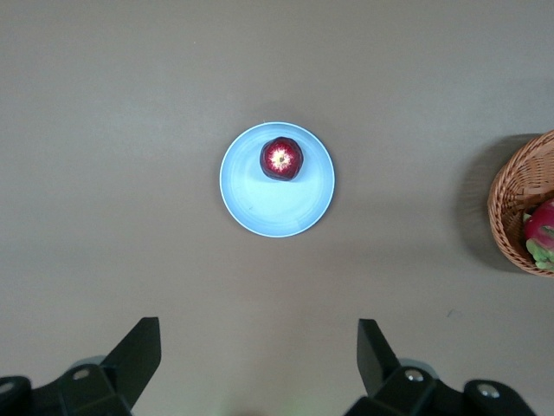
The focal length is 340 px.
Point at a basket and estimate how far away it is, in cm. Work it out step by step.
Location: (522, 185)
Edge pixels: (521, 147), (521, 269)
Size in the image = 269 - 147 = 122 px
Actual size ≈ 19.9 cm
Distance = focal length · actual size / size in the image = 340 · 19.9 / 122 = 55.5 cm
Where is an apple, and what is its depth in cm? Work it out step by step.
Location: (281, 158)
Edge pixels: (260, 153), (301, 163)
Size in the image = √((301 - 260)² + (163 - 153)²) = 42 px
Actual size ≈ 6.7 cm
Distance = focal length · actual size / size in the image = 340 · 6.7 / 42 = 54.2 cm
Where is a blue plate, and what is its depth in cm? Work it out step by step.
Location: (270, 207)
Edge pixels: (277, 122), (277, 237)
Size in the image = 237 - 122 = 115 px
Actual size ≈ 19.9 cm
Distance = focal length · actual size / size in the image = 340 · 19.9 / 115 = 58.8 cm
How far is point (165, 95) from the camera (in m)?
0.589
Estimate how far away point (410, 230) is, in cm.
61.3
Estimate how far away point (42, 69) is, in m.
0.589
